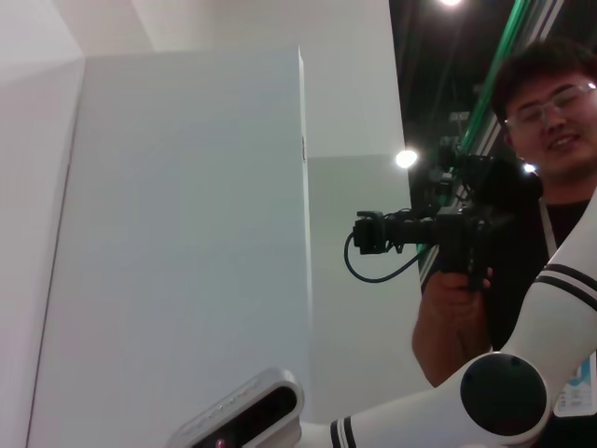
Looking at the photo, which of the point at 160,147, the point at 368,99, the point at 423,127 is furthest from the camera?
the point at 423,127

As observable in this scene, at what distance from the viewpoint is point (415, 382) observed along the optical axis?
1665 mm

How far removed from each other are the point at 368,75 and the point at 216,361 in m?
1.50

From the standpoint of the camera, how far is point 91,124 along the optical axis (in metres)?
0.93

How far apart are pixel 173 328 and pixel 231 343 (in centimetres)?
8.6

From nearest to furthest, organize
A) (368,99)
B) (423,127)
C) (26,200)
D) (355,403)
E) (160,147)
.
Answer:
(26,200) → (160,147) → (355,403) → (368,99) → (423,127)

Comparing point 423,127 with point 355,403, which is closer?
point 355,403

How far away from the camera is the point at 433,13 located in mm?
3526

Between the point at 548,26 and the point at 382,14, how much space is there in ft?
2.33

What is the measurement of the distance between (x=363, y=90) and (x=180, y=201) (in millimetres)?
1297

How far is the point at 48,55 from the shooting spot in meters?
0.87

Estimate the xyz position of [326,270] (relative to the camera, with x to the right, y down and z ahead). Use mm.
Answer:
(105, 136, 1778)

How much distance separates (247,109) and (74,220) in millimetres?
323

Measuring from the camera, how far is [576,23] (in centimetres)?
228.5

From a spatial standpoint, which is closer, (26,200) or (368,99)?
(26,200)

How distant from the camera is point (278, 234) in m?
0.85

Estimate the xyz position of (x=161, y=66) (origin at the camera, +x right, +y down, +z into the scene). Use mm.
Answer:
(-222, -273, 974)

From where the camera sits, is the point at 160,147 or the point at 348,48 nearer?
the point at 160,147

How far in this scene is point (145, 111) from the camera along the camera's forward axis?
939 millimetres

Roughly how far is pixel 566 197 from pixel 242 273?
0.51 metres

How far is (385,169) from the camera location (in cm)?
189.9

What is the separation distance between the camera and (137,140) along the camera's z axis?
3.014 ft

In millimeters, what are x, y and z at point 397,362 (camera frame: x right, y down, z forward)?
(310, 400, 1677)
